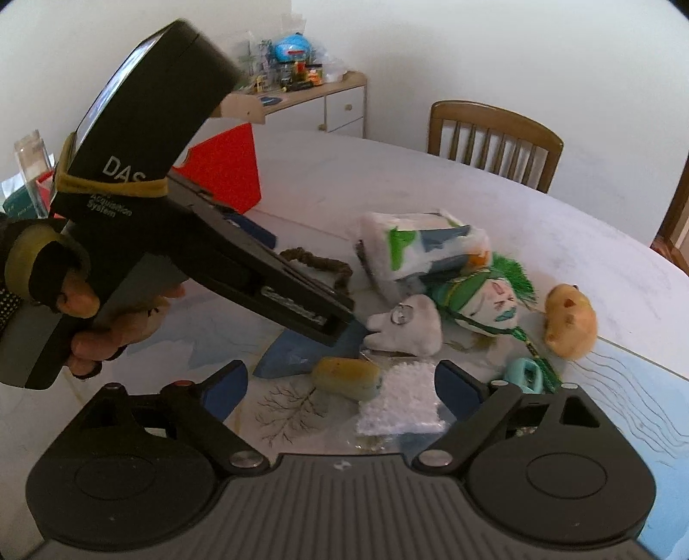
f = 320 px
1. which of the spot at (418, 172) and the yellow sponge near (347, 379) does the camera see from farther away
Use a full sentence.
Looking at the spot at (418, 172) and the yellow sponge near (347, 379), the one further back is the spot at (418, 172).
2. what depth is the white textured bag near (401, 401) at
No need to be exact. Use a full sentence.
From the viewpoint of this photo, the white textured bag near (401, 401) is 19 centimeters away.
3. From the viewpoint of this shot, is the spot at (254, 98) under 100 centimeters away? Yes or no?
Yes.
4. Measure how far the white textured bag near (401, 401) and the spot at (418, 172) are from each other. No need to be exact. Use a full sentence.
The distance of the white textured bag near (401, 401) from the spot at (418, 172) is about 37 centimeters.
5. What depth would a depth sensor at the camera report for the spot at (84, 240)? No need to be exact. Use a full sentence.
The camera is separated from the spot at (84, 240) by 9 centimeters.
